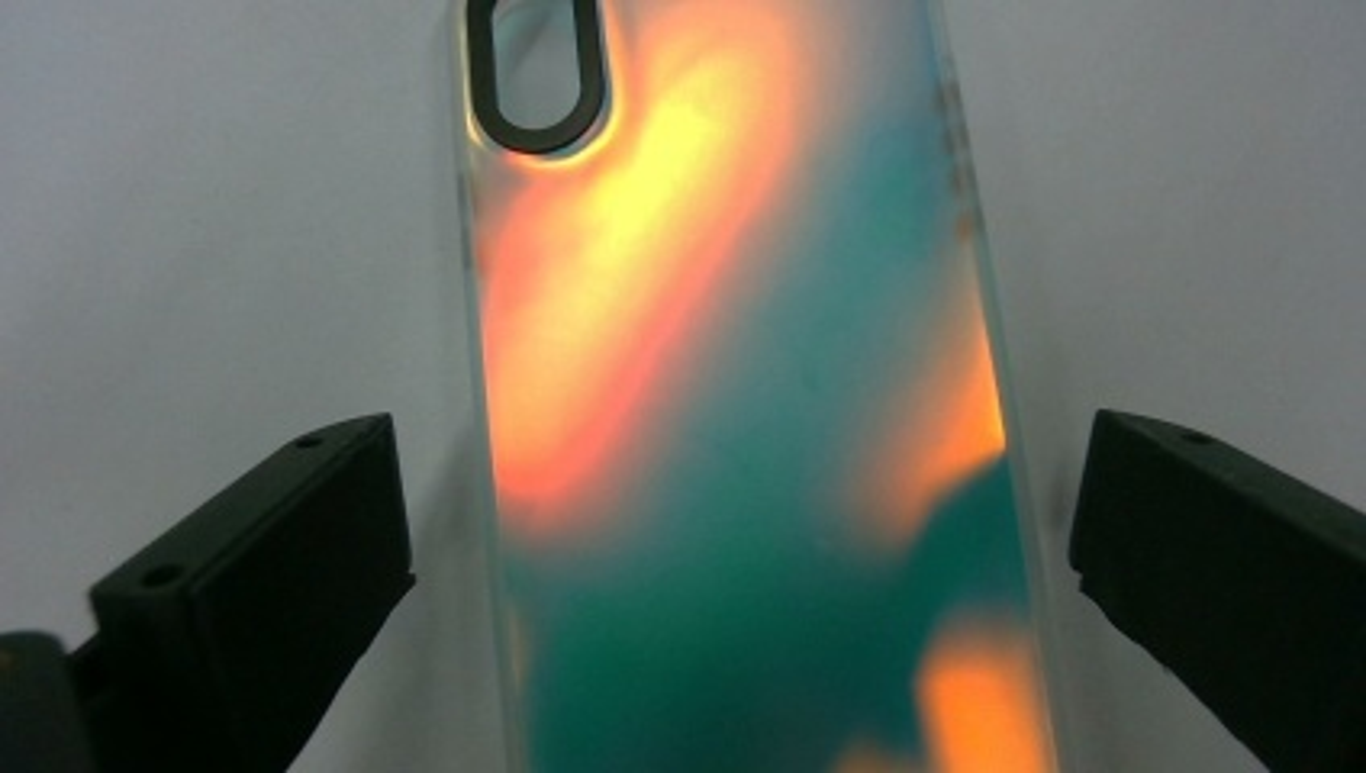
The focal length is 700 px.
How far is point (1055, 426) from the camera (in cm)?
10.9
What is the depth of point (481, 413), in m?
0.095
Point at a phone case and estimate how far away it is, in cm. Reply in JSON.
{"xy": [742, 420], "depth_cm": 9.3}
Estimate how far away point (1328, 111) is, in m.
0.113
